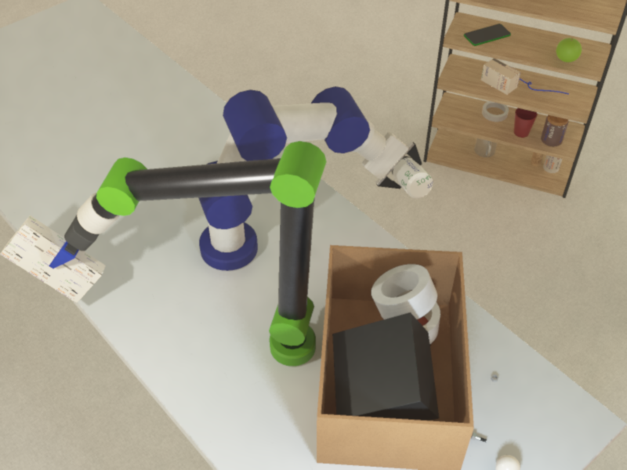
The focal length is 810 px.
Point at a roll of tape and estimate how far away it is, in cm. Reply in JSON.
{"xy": [403, 283], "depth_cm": 156.5}
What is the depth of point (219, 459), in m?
1.48
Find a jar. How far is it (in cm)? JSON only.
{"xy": [412, 178], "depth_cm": 179.0}
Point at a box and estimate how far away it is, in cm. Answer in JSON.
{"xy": [385, 370], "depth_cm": 140.4}
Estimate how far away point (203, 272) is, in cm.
176.4
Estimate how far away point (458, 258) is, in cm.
158.8
